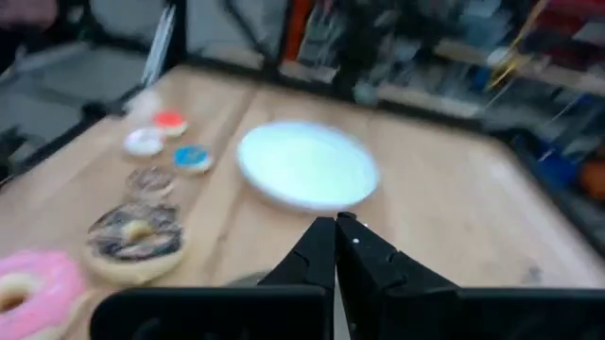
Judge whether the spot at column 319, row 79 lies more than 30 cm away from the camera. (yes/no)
Yes
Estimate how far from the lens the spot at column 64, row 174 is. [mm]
332 mm
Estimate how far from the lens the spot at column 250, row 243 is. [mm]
314 mm
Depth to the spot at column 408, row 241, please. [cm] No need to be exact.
37 cm
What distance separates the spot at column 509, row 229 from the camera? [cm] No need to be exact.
43 cm
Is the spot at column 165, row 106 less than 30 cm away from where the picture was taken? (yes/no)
No
